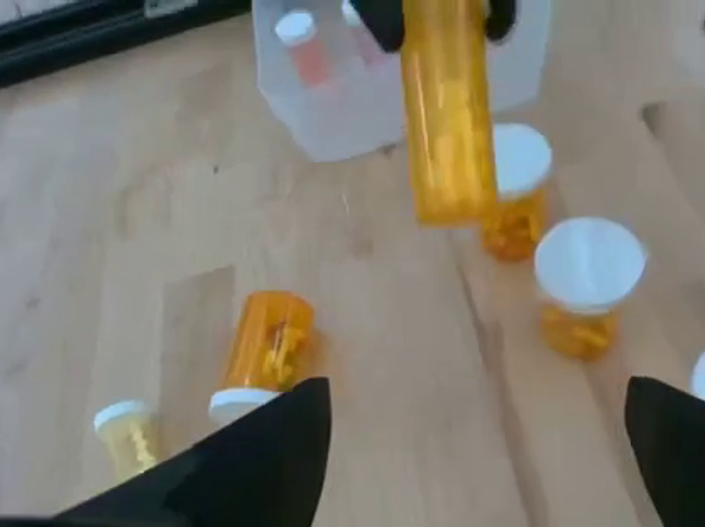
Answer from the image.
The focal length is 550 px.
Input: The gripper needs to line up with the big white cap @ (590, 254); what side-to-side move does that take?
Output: Right 5.7 cm
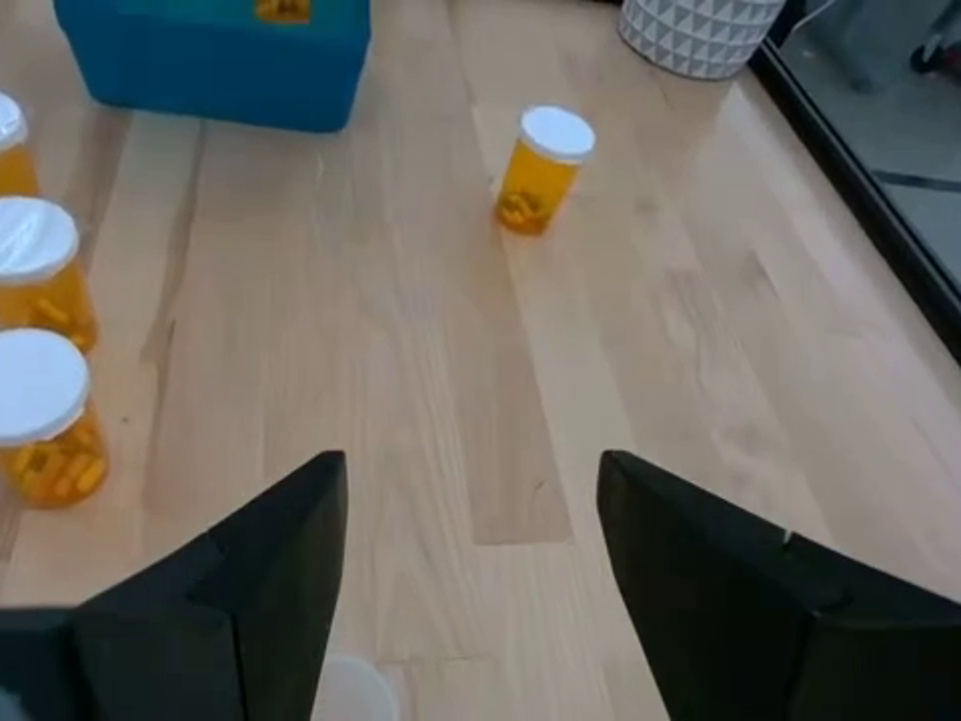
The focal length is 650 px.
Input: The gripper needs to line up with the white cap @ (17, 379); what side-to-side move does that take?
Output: Left 14.4 cm
